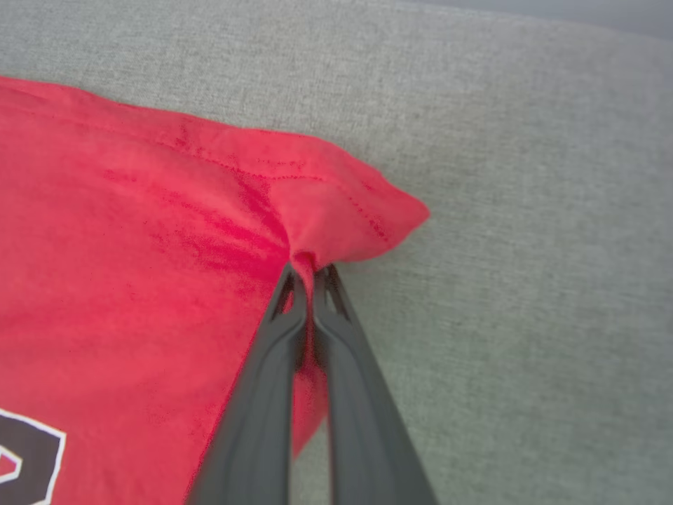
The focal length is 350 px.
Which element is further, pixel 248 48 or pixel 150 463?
pixel 248 48

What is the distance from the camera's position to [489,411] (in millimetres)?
131

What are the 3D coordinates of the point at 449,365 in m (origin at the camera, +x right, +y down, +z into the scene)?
(0.042, 0.042, 0.132)

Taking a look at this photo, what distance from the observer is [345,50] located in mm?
151

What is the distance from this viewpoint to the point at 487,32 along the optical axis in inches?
6.02

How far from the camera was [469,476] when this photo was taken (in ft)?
0.42

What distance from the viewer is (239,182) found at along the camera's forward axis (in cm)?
14.1

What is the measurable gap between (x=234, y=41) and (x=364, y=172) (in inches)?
3.53

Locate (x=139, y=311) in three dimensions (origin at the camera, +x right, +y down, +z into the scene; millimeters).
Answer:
(-83, 25, 137)

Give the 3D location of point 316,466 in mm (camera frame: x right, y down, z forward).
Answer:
(-8, 81, 129)

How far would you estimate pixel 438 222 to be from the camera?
139 millimetres

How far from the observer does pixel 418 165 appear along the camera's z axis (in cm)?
14.2

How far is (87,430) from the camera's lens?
13.1 centimetres

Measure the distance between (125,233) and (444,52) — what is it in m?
0.16

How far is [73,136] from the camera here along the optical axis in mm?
147

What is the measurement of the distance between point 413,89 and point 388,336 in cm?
10.3

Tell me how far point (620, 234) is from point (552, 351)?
5.2cm

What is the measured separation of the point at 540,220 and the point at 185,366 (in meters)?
0.15

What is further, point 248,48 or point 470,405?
point 248,48

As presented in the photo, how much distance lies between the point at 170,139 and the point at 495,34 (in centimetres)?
15.0
